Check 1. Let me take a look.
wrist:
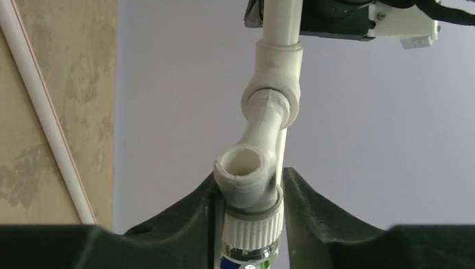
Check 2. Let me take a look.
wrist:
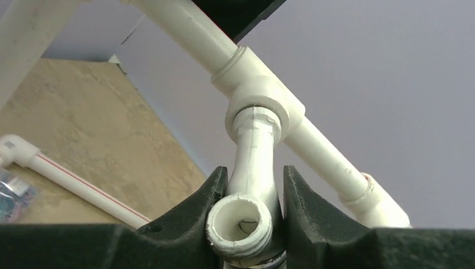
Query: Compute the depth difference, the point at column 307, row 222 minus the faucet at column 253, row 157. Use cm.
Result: around -5.2 centimetres
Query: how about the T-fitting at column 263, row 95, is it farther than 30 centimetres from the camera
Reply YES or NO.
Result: NO
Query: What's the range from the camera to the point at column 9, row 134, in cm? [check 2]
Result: around 44.8 centimetres
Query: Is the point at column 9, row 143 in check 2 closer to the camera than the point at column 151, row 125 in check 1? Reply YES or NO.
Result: YES
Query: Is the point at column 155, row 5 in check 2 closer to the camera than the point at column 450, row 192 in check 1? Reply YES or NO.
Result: YES
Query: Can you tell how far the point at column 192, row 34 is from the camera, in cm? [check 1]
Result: around 73.7 centimetres
